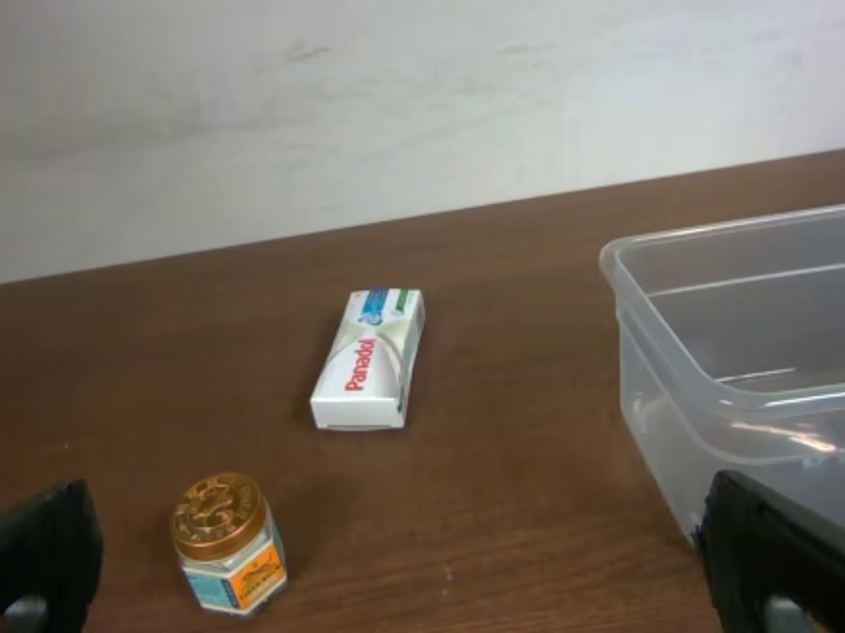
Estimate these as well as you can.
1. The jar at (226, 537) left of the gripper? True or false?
True
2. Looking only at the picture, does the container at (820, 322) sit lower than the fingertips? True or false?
False
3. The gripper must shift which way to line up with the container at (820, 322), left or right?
Right
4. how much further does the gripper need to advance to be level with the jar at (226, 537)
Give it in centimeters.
About 10.8 centimeters
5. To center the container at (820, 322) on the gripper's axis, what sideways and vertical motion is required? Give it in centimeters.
Right: 22.8 centimeters, then down: 9.4 centimeters
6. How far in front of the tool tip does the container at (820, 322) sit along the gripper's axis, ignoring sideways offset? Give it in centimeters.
About 22.7 centimeters
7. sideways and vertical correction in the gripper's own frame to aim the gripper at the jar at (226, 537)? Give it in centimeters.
Left: 7.1 centimeters, then down: 12.6 centimeters
